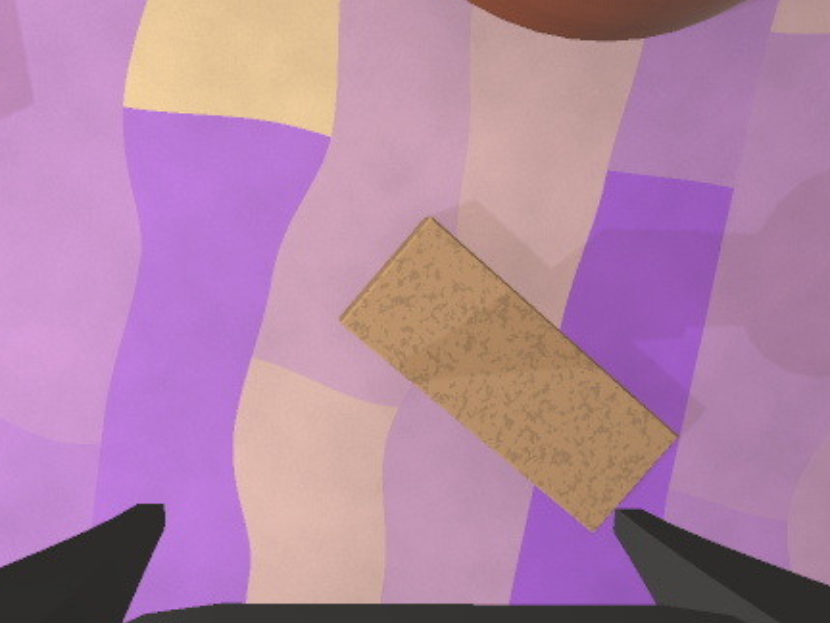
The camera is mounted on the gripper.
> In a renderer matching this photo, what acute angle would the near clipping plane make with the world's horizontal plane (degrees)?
12 degrees.
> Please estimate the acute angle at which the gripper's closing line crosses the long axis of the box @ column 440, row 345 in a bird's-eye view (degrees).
39 degrees.
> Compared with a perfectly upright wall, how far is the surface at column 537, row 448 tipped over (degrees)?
90 degrees.
